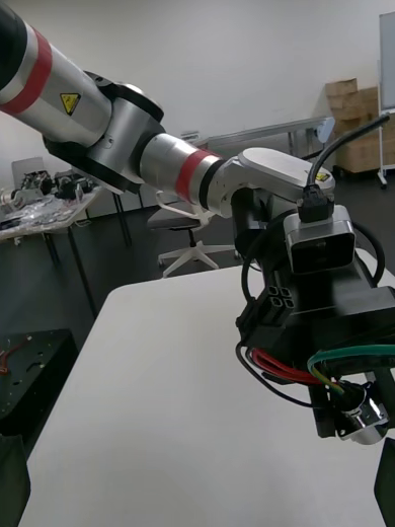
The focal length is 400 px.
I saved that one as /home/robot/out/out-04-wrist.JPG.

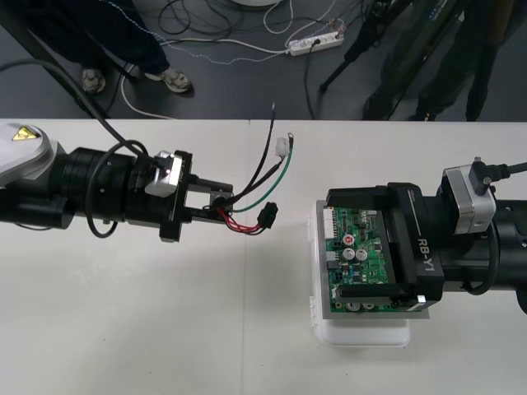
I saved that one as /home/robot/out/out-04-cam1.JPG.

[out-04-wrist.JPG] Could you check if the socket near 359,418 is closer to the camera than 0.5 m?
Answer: yes
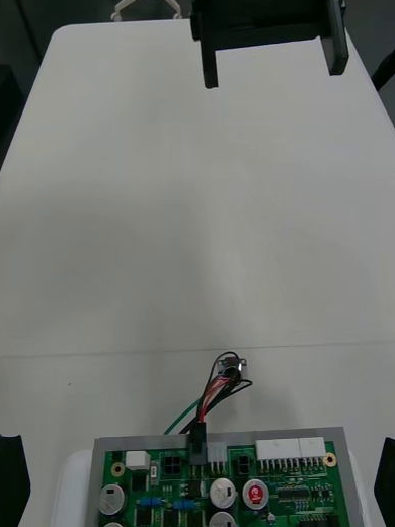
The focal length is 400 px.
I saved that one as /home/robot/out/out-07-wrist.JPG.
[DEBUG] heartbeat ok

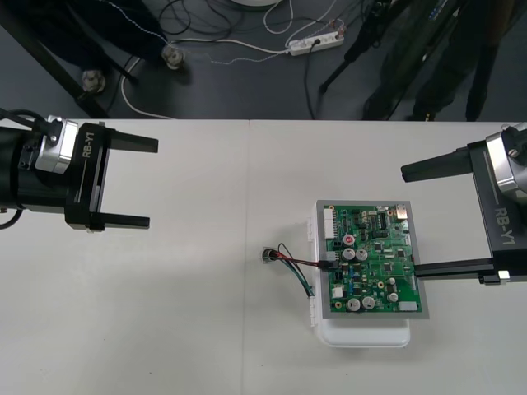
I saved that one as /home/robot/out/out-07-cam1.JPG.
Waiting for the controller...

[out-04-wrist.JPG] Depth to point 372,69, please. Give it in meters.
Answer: about 4.30 m
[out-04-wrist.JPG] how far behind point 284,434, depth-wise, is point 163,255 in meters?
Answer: about 2.63 m
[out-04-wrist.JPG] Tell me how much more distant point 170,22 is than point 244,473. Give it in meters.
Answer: about 3.70 m
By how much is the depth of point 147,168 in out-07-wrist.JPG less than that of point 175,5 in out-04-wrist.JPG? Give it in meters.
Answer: 3.46 m
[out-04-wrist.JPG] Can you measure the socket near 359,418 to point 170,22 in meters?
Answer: about 4.82 m
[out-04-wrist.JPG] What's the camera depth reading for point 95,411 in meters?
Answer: about 0.68 m
